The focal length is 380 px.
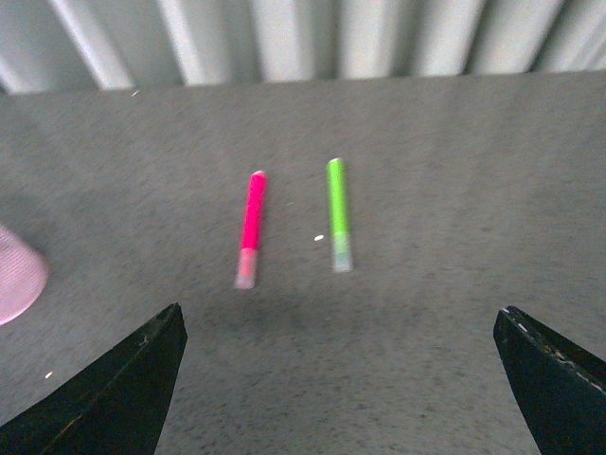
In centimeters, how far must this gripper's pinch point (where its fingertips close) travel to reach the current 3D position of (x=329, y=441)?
21.2

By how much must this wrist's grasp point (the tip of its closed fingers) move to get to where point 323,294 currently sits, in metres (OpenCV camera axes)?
(0.010, 0.032, 0.234)

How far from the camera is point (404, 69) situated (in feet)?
1.751

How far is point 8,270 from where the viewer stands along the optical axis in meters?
0.315

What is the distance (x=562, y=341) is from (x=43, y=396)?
1.172 ft

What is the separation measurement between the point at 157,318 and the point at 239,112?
0.434 m

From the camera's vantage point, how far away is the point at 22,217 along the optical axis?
405 millimetres

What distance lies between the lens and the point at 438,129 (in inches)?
17.67

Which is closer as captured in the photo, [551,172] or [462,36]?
[551,172]

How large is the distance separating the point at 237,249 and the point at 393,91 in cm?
30.2

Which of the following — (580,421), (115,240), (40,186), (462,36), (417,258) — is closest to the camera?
(580,421)

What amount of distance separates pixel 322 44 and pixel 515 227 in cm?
33.9

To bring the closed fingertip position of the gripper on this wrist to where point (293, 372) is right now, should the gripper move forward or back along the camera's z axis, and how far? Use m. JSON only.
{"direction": "forward", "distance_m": 0.198}

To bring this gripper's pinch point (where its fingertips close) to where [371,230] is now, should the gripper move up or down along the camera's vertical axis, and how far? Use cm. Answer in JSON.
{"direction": "up", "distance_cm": 2.4}

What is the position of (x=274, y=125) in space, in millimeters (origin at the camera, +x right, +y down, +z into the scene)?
(-36, -132, 467)

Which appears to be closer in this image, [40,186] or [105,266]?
[105,266]

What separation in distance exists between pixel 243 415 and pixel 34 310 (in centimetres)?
21.9

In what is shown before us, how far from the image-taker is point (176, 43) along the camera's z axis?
0.478m

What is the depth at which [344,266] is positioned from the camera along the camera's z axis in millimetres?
341

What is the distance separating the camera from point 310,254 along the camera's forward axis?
1.172 ft

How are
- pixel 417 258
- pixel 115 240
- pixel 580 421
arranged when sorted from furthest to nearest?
pixel 115 240
pixel 417 258
pixel 580 421

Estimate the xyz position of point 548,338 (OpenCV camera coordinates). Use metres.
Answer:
(0.054, 0.023, 0.082)

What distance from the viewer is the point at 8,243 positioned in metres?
0.320

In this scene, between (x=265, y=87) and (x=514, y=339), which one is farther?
(x=265, y=87)

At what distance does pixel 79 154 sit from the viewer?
17.99 inches

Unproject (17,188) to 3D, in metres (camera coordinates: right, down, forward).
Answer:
(-0.330, -0.051, 0.431)

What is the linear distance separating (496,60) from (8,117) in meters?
0.663
